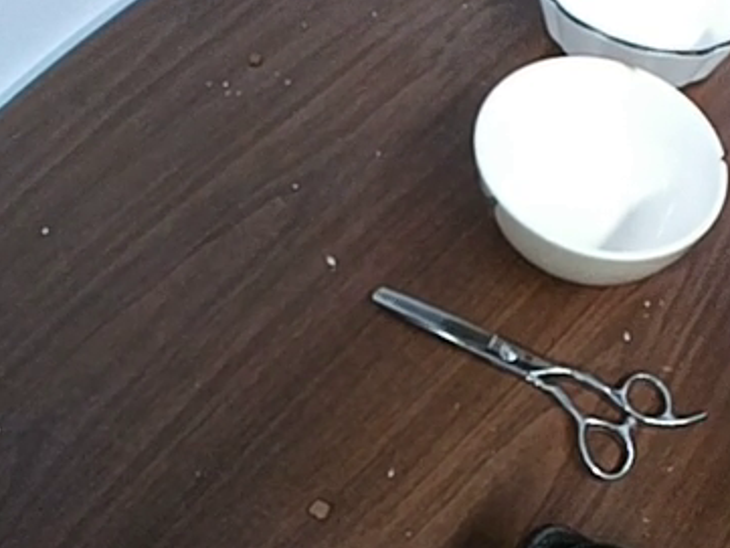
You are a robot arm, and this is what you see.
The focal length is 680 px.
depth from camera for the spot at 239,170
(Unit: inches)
15.1 inches from the camera.
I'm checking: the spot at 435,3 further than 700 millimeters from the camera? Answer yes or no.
No.
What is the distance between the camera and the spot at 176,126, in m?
Depth: 0.409 meters.
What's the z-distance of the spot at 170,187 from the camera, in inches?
About 15.1 inches from the camera.
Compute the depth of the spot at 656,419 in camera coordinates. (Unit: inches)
I'd say 11.2 inches.
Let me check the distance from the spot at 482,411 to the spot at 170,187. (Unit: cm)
~21.8 centimeters
